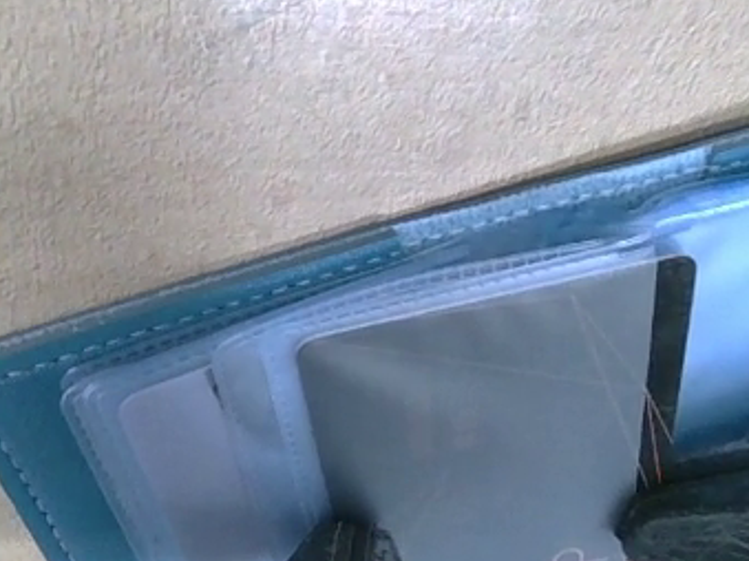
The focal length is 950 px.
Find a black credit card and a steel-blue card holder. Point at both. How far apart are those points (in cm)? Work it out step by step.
Black credit card: at (493, 400), depth ≈ 13.8 cm
Steel-blue card holder: at (571, 206), depth ≈ 12.4 cm
Difference across the image ≈ 2.7 cm
Depth difference = 13.8 − 12.4 = 1.4 cm
Distance = √(difference across the image² + depth difference²) = √(2.7² + 1.4²) = 3.0 cm
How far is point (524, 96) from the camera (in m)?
0.114
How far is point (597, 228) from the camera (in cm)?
12.7
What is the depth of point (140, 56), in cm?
9.6
